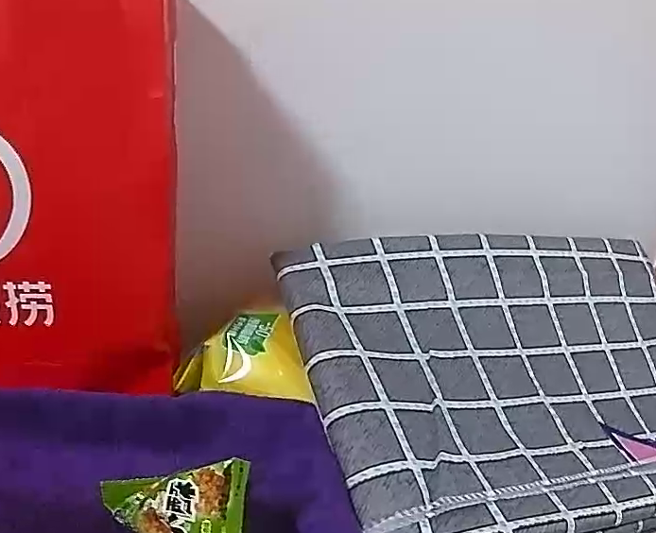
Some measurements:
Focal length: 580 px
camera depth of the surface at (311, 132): 0.40 m
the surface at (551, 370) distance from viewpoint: 0.38 m
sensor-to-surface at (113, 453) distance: 0.30 m
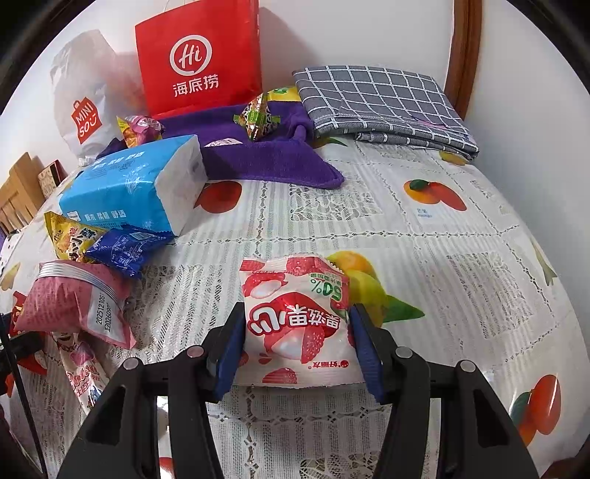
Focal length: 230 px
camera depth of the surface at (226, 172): 0.22 m
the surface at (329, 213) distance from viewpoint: 0.19 m
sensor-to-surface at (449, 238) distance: 0.17 m
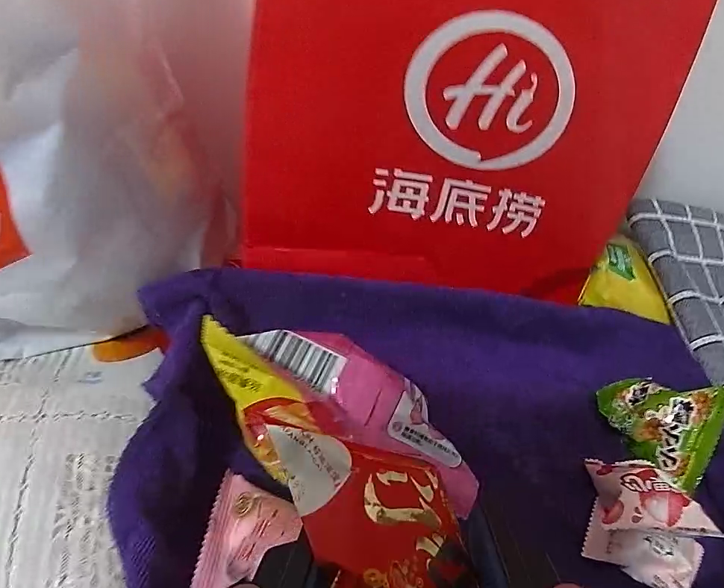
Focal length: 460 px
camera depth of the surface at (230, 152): 0.31 m
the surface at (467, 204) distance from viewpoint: 0.24 m
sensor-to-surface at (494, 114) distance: 0.21 m
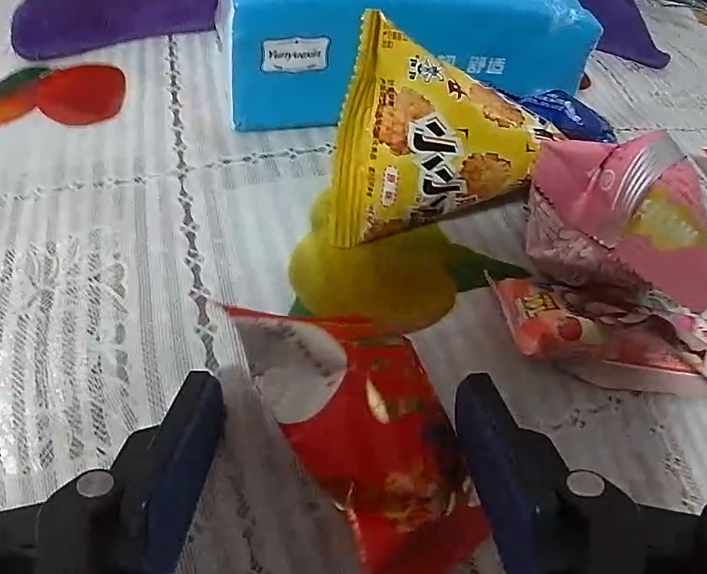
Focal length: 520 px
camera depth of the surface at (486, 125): 0.14 m
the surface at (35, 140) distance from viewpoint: 0.17 m
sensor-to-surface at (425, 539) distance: 0.10 m
